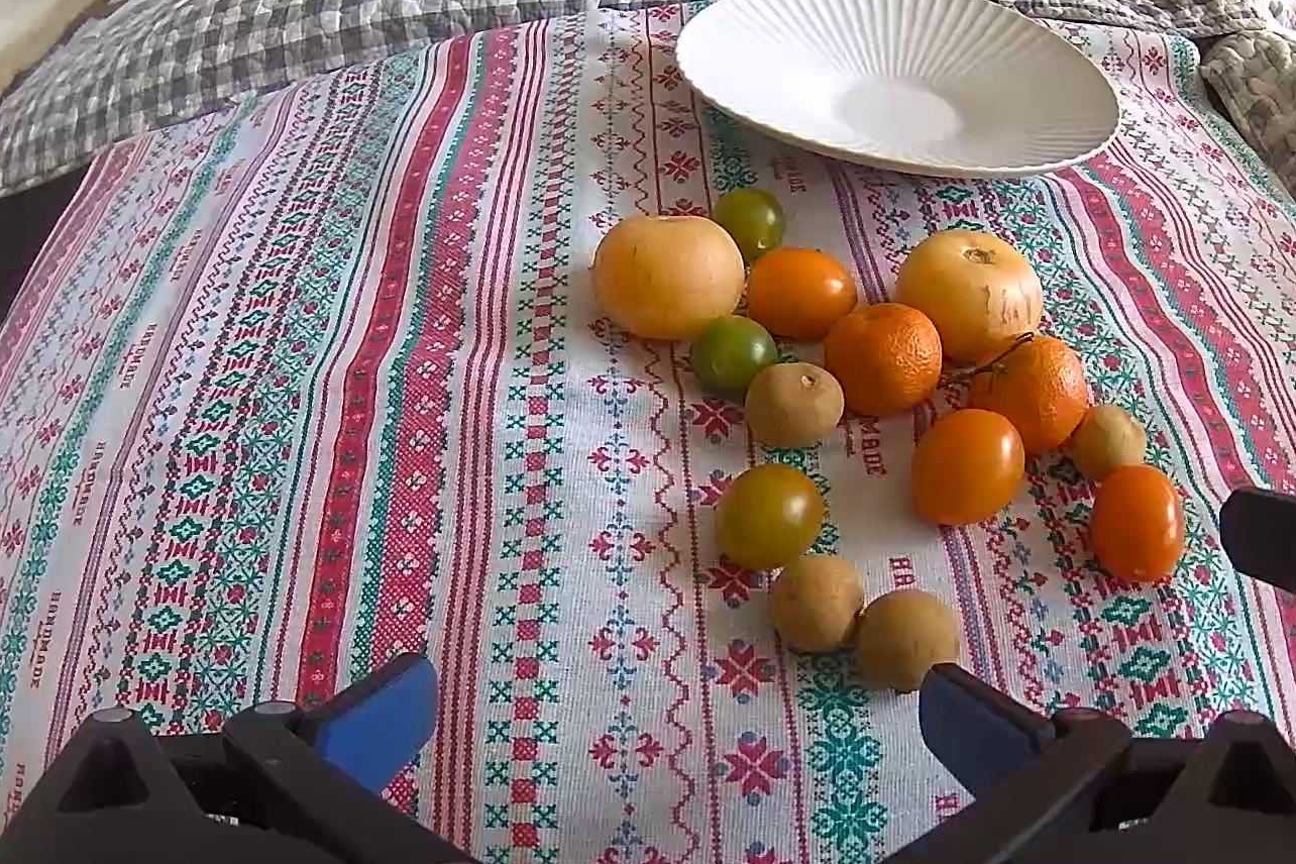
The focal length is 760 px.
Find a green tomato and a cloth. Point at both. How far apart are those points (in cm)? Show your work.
Green tomato: at (771, 509), depth ~ 20.1 cm
Cloth: at (339, 418), depth ~ 24.9 cm
Offset in the image plane ~ 14.9 cm
Depth offset = 24.9 - 20.1 = 4.8 cm
Distance = sqrt(offset in the image plane**2 + depth offset**2) = sqrt(14.9**2 + 4.8**2) = 15.7 cm
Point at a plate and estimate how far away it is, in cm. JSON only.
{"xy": [911, 77], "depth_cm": 34.1}
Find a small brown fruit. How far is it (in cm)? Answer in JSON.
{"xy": [905, 632], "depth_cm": 18.0}
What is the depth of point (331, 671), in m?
0.20
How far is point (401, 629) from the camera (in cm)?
20.7
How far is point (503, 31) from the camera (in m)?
0.38
